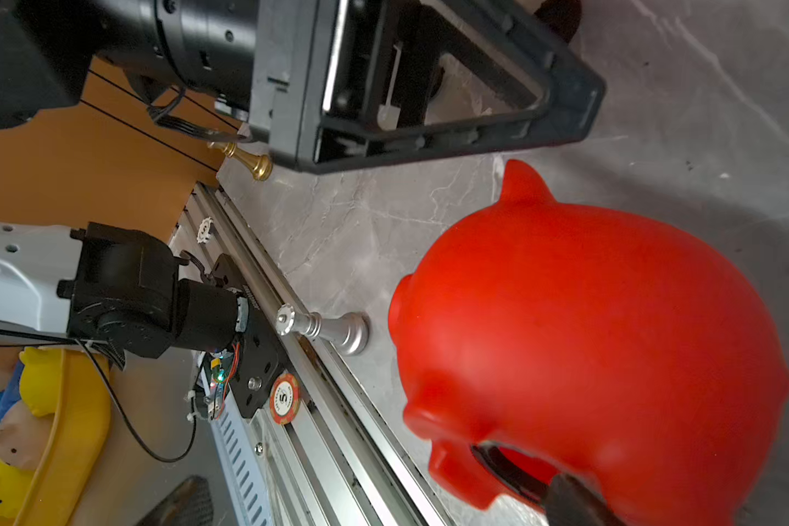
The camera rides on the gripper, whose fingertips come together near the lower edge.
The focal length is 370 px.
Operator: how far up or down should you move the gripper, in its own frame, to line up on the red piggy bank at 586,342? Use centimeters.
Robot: up: 3.2
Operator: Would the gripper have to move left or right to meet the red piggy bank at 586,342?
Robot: right
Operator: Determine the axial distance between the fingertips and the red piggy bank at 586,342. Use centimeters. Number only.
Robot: 1.8
